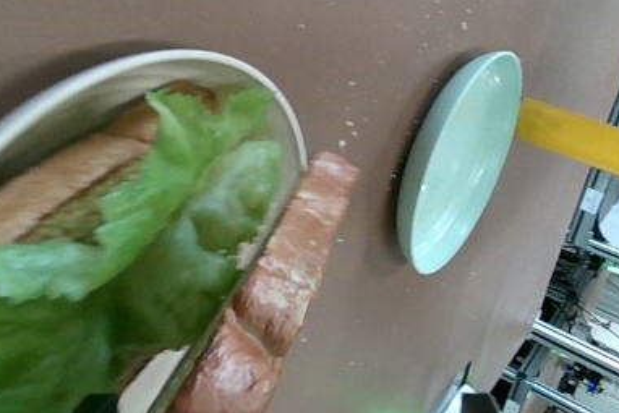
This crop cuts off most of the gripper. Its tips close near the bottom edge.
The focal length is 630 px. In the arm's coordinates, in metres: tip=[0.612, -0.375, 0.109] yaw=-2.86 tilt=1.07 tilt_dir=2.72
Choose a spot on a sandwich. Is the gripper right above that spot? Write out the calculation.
Sandwich: at (101, 263)
Going straight down, the gripper lands at: (181, 337)
Offset right in the image ≈ -0.010 m
Offset up in the image ≈ 0.035 m
Image right, in the arm's axes = (cos(yaw), sin(yaw)) = (cos(-2.86), sin(-2.86)) = (-0.961, -0.278)
Image up, in the arm's axes = (-sin(yaw), cos(yaw)) = (0.278, -0.961)
Move = offset right · image right + offset up · image up = -0.010 · (-0.961, -0.278) + 0.035 · (0.278, -0.961) = (0.019, -0.031) m
Target = tip + move = (0.612, -0.375) + (0.019, -0.031) = (0.631, -0.406) m
Distance to move = √(0.019² + (-0.031)²) = 0.036 m
Lined up (within 0.02 m)? 0.036 ≥ 0.02, so no
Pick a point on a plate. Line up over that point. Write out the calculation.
Plate: at (464, 138)
Going straight down, the gripper lands at: (181, 337)
Offset right in the image ≈ 0.375 m
Offset up in the image ≈ -0.187 m (measured parallel to the ground, though from here the point appears above the landing spot)
Image right, in the arm's axes = (cos(yaw), sin(yaw)) = (cos(-2.86), sin(-2.86)) = (-0.961, -0.278)
Image up, in the arm's axes = (-sin(yaw), cos(yaw)) = (0.278, -0.961)
Move = offset right · image right + offset up · image up = 0.375 · (-0.961, -0.278) + (-0.187) · (0.278, -0.961) = (-0.412, 0.075) m
Target = tip + move = (0.612, -0.375) + (-0.412, 0.075) = (0.200, -0.300) m
Distance to move = √((-0.412)² + 0.075²) = 0.419 m
Already lined up (within 0.02 m)? 0.419 ≥ 0.02, so no
